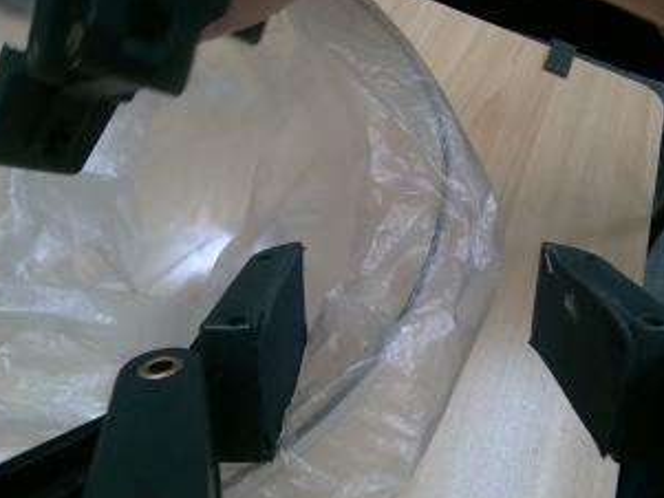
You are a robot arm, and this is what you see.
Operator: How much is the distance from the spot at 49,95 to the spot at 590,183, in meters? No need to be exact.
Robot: 0.33
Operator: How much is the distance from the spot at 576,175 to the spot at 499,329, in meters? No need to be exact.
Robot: 0.14
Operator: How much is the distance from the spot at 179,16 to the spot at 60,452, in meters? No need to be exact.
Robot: 0.08
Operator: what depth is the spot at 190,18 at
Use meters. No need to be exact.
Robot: 0.10
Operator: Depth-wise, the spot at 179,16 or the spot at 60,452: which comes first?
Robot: spot at 60,452
